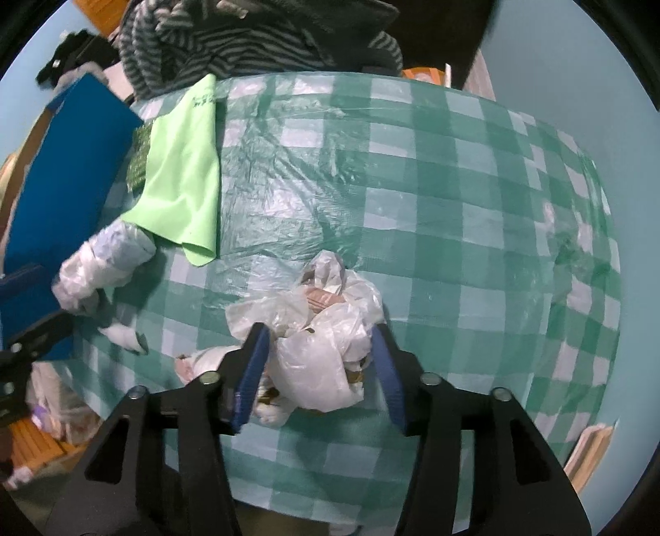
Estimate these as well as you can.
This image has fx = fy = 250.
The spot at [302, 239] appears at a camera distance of 167 mm.
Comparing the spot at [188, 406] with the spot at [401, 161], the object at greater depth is the spot at [401, 161].
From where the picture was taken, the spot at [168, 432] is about 155 mm away.
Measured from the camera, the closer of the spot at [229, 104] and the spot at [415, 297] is the spot at [415, 297].
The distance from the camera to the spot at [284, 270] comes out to 165 mm.
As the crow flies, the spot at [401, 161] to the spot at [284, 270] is 114 mm.
